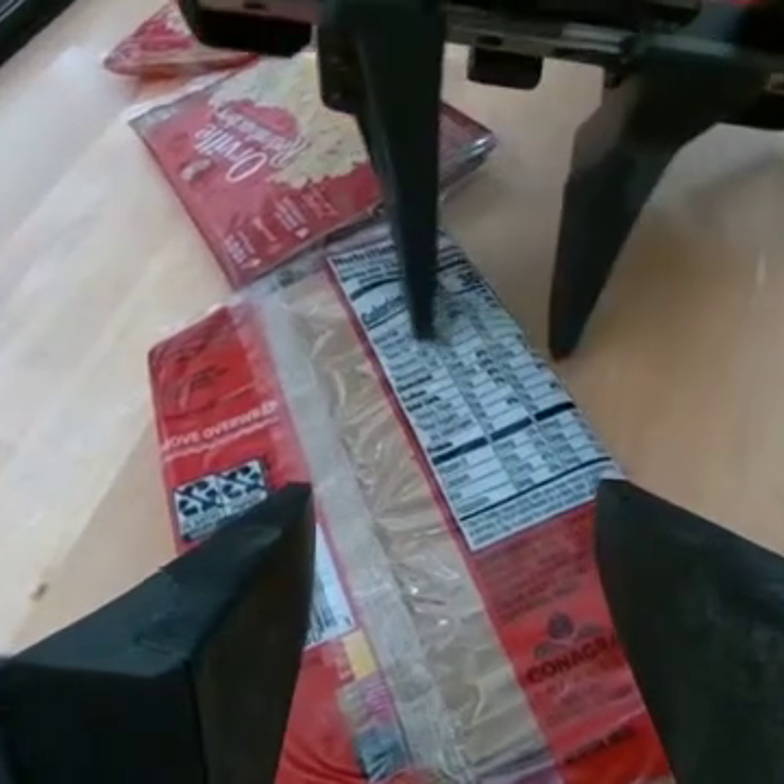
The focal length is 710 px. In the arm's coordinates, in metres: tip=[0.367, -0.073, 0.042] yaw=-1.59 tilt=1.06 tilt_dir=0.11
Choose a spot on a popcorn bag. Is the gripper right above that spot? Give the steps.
Popcorn bag: pixel (467, 687)
Spot straight below the gripper: (491, 624)
Offset right in the image ~ -0.006 m
Offset up in the image ~ -0.011 m
Image right, in the arm's axes = (cos(yaw), sin(yaw)) = (cos(-1.59), sin(-1.59)) = (-0.019, -1.000)
Image up, in the arm's axes = (-sin(yaw), cos(yaw)) = (1.000, -0.019)
Move = offset right * image right + offset up * image up = -0.006 * (-0.019, -1.000) + (-0.011) * (1.000, -0.019) = (-0.011, 0.006) m
Target = tip + move = (0.367, -0.073) + (-0.011, 0.006) = (0.356, -0.067) m
Distance to move = sqrt((-0.011)**2 + 0.006**2) = 0.013 m
Lined up (within 0.02 m)? 0.013 < 0.02, so yes
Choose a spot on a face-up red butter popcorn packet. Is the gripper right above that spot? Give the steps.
Face-up red butter popcorn packet: pixel (157, 53)
Spot straight below the gripper: (491, 624)
Offset right in the image ~ -0.144 m
Offset up in the image ~ 0.316 m
Image right, in the arm's axes = (cos(yaw), sin(yaw)) = (cos(-1.59), sin(-1.59)) = (-0.019, -1.000)
Image up, in the arm's axes = (-sin(yaw), cos(yaw)) = (1.000, -0.019)
Move = offset right * image right + offset up * image up = -0.144 * (-0.019, -1.000) + 0.316 * (1.000, -0.019) = (0.319, 0.138) m
Target = tip + move = (0.367, -0.073) + (0.319, 0.138) = (0.686, 0.065) m
Distance to move = sqrt(0.319**2 + 0.138**2) = 0.348 m
Lined up (within 0.02 m)? 0.348 >= 0.02, so no
